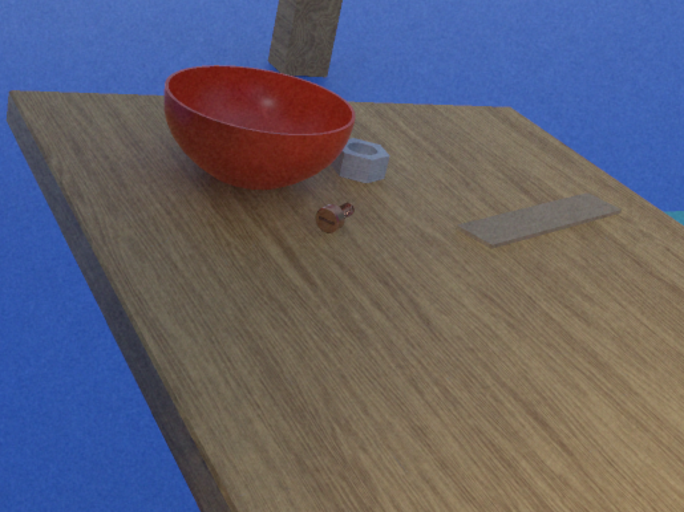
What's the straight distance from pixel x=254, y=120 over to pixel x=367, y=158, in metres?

0.098

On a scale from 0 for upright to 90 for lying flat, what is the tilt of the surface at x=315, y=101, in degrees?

8

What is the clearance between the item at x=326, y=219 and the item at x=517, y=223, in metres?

0.082

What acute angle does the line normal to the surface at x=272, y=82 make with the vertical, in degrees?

85

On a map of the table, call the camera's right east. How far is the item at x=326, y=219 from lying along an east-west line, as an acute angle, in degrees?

60

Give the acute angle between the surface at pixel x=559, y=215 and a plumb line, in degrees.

90

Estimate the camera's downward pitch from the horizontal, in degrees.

25

